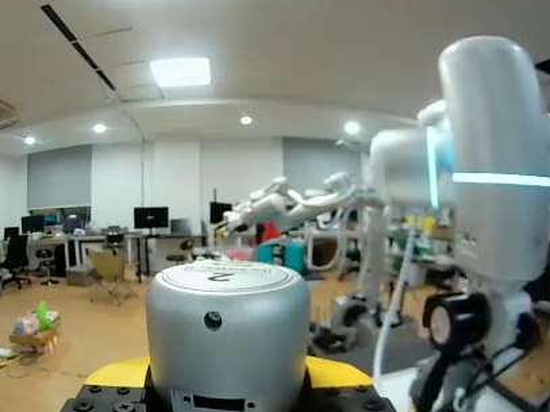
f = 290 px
how far is it the grey cylindrical probe at (227, 404) to the point at (242, 50)
[cm]
293cm
Let me know whether the grey cylindrical probe at (227, 404) is farther from the camera than 3cm. Write 1 for yes and 0 for no.
1
i need the depth for the point at (31, 201)
[cm]
404cm
What's the camera's distance to the point at (111, 96)? [cm]
306cm
Checking: how far is the point at (279, 388) from the point at (31, 201)? [cm]
609cm
Find which of the point at (335, 111) and the point at (279, 388) lies farther from the camera.
the point at (335, 111)
distance camera the point at (120, 347)
[cm]
189cm
What distance separates the point at (242, 50) from the camera? [cm]
252cm
